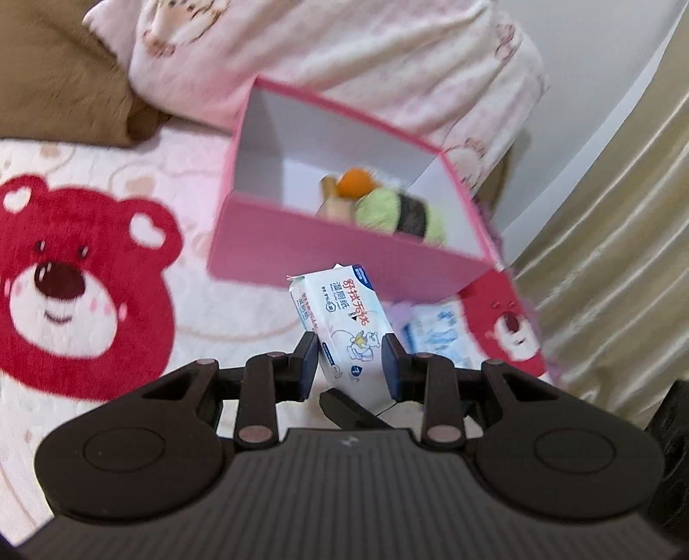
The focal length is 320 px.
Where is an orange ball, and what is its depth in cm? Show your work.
Pixel: (357, 182)
Opposite edges: (345, 172), (361, 197)
Size in the image = √((361 - 345)² + (197 - 172)²) = 30 px
Real size ≈ 3.8 cm
Depth = focal length × real size / size in the image = 320 × 3.8 / 30 = 40.5 cm
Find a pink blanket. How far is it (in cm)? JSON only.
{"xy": [451, 70], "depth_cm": 39.1}
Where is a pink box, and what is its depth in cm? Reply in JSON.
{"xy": [295, 137], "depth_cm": 39.4}
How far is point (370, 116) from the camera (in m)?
0.381
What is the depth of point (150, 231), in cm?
27.1
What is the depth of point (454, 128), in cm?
45.8
